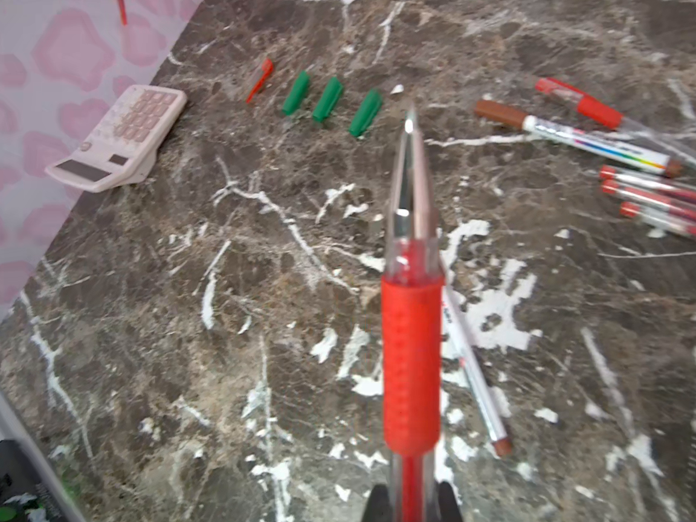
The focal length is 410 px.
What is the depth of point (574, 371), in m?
0.234
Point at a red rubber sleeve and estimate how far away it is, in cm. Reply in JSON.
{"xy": [403, 421], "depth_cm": 8.4}
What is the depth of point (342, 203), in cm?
34.1
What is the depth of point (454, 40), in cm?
35.6
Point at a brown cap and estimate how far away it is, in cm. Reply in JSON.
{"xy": [488, 109], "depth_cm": 30.8}
